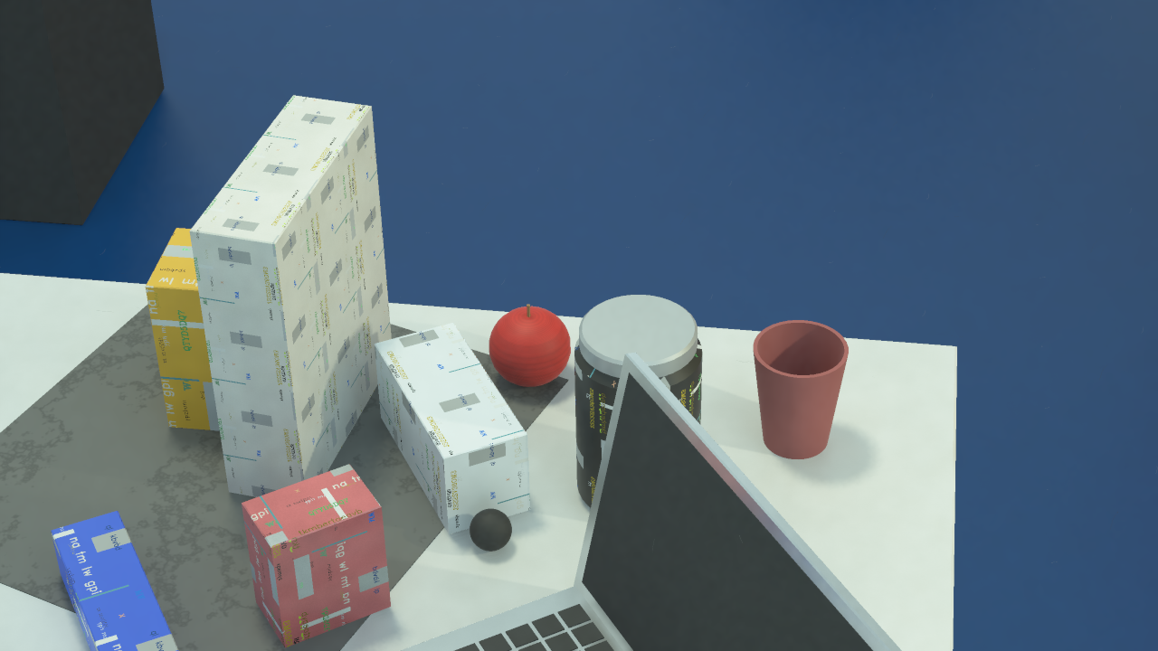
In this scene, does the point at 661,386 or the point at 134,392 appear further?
the point at 134,392

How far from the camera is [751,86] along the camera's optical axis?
10.284 feet

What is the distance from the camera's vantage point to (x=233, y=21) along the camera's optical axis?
3318 millimetres

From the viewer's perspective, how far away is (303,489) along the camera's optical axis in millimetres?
1383

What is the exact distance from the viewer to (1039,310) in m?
2.682

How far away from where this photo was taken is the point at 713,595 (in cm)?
126.7

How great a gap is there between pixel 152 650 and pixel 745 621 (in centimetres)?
37.8

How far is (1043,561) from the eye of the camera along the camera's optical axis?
7.601ft

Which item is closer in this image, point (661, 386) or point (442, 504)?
point (661, 386)

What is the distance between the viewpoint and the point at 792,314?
8.807 feet

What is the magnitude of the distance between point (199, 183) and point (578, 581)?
5.448 ft

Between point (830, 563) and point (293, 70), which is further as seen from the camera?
point (293, 70)

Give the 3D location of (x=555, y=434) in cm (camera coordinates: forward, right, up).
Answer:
(156.6, -1.8, -8.0)

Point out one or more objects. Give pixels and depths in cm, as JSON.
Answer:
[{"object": "ball", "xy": [490, 530], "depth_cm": 144.8}]

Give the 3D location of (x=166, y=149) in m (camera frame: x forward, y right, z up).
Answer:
(3.020, -0.583, 0.248)

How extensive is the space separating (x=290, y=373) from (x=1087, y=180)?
174.7 cm

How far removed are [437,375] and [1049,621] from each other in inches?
38.76

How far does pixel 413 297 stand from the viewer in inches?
107.28
